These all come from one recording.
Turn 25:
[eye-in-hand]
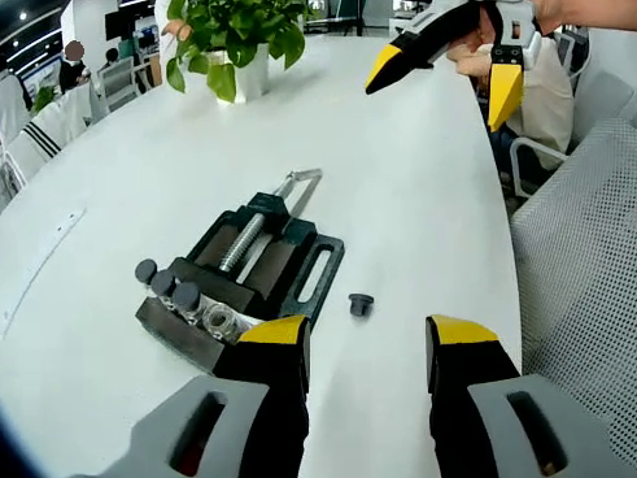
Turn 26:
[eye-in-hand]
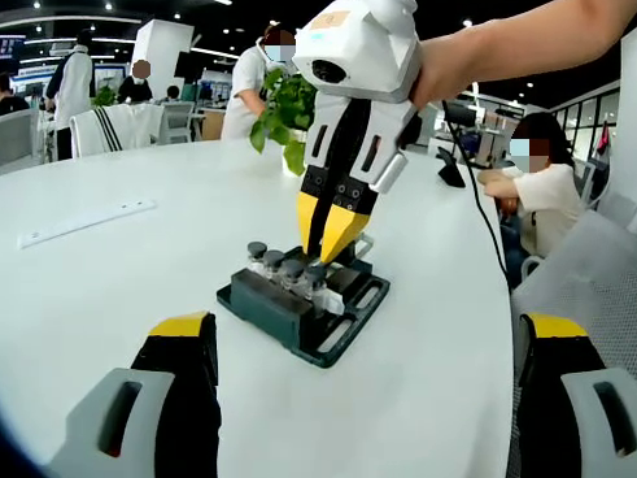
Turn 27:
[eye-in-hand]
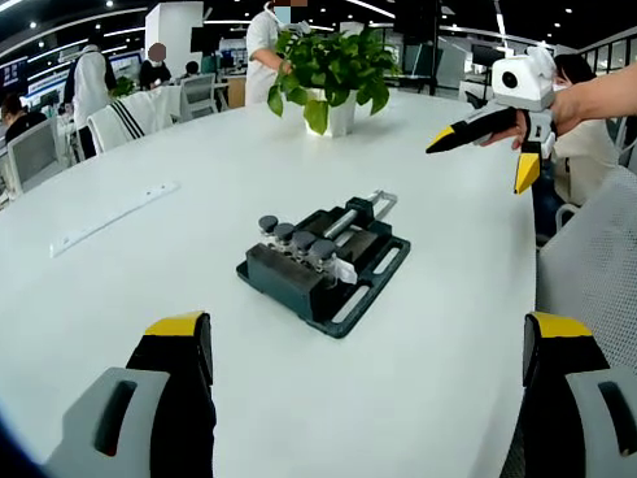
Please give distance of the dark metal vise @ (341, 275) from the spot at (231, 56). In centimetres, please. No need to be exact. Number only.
632
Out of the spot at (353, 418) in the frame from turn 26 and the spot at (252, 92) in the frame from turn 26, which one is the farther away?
spot at (252, 92) in the frame from turn 26
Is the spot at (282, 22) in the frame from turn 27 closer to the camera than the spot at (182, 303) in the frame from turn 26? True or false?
False
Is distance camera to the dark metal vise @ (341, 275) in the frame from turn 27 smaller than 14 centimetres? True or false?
False
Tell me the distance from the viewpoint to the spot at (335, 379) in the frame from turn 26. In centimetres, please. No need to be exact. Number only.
20
